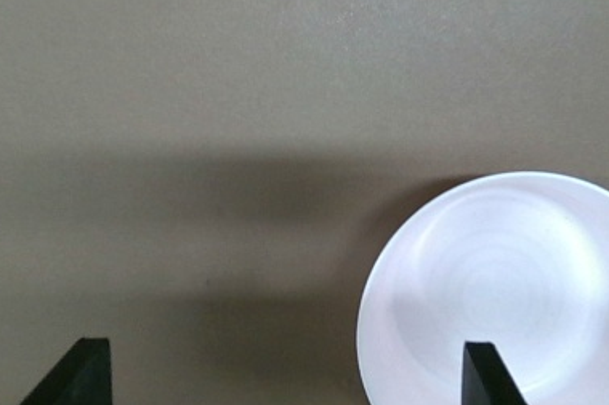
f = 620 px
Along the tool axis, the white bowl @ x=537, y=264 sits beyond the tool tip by 9.4 cm.
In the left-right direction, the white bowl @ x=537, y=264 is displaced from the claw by 9.8 cm right.
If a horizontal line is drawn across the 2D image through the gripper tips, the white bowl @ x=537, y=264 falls above it.
